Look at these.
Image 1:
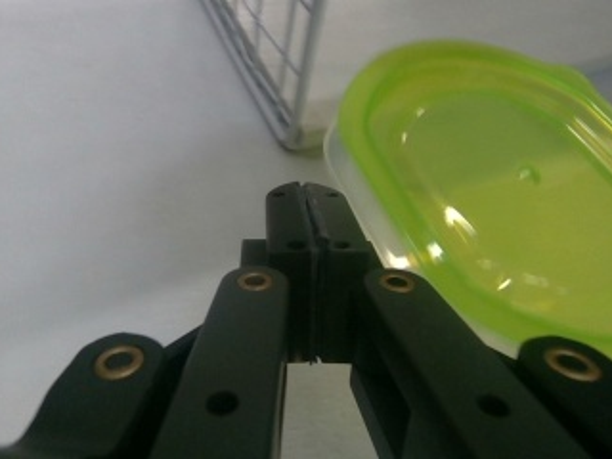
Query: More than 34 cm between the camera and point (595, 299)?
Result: no
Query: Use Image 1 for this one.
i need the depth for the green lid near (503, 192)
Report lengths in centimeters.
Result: around 18.8 cm
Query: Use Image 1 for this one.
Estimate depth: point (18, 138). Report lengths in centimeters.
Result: around 16.4 cm
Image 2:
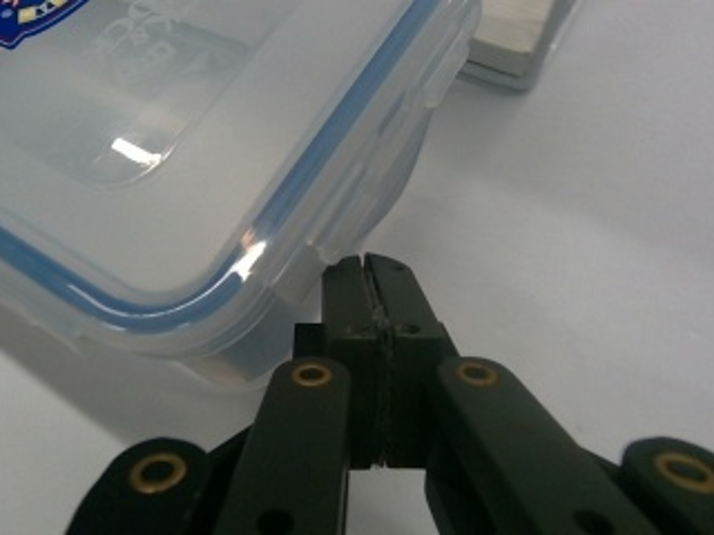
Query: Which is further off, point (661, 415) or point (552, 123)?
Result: point (552, 123)
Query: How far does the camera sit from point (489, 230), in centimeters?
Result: around 15.8 cm
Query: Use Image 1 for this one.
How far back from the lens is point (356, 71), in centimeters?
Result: around 19.6 cm
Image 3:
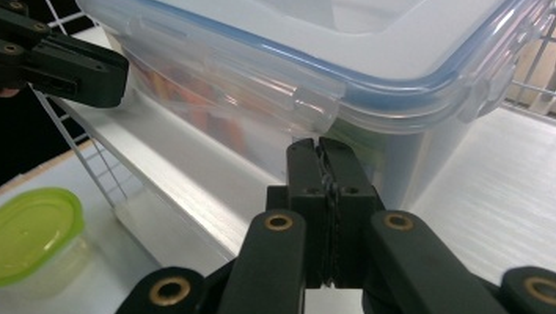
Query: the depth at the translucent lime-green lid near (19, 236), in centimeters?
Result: around 32.4 cm
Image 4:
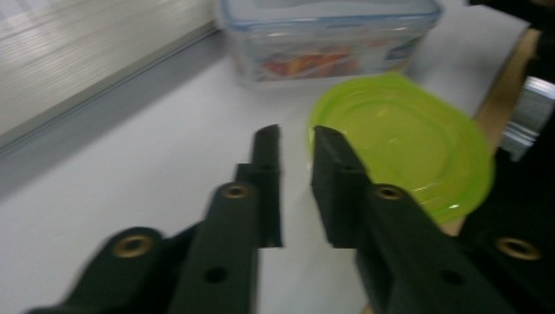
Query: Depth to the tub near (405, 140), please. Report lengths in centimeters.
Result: around 17.4 cm
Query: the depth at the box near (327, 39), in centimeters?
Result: around 23.2 cm
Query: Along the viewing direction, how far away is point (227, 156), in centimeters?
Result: around 22.4 cm
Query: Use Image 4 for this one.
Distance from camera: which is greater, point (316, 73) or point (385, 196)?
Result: point (316, 73)
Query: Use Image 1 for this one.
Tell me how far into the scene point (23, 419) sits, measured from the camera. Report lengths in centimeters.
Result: around 11.6 cm
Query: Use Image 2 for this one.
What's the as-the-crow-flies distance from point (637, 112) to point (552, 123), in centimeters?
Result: around 2.9 cm
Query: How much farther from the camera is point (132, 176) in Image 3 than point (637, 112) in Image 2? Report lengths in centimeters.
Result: 27.2 cm
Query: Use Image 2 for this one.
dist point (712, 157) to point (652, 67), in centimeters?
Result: around 4.1 cm
